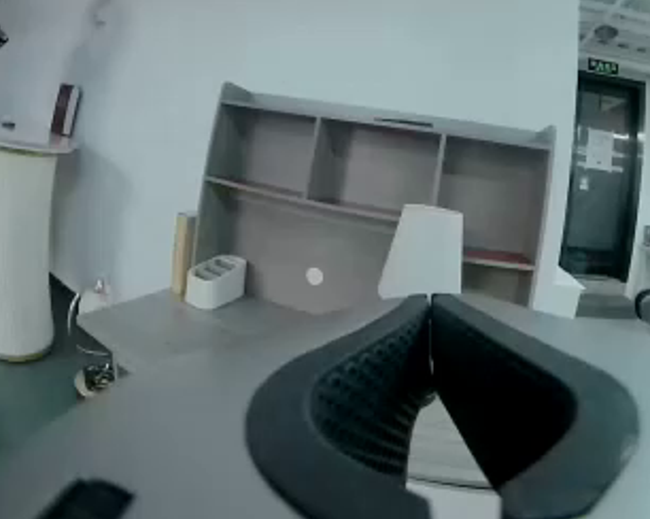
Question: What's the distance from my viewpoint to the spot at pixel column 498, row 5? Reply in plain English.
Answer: The distance from the camera to the spot at pixel column 498, row 5 is 63.5 cm.

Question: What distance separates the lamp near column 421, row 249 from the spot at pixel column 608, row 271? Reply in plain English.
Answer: The lamp near column 421, row 249 and the spot at pixel column 608, row 271 sit about 408.8 cm from each other.

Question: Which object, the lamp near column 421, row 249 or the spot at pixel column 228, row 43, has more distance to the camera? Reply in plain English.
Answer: Depth comparison of the lamp near column 421, row 249 and the spot at pixel column 228, row 43: the farther is the spot at pixel column 228, row 43.

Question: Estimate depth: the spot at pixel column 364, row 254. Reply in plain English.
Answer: The distance from the camera to the spot at pixel column 364, row 254 comes out to 92.4 cm.

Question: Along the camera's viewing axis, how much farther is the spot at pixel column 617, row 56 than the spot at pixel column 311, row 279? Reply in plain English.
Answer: Taking the spot at pixel column 311, row 279 as the reference, the spot at pixel column 617, row 56 is farther away by 120.8 cm.

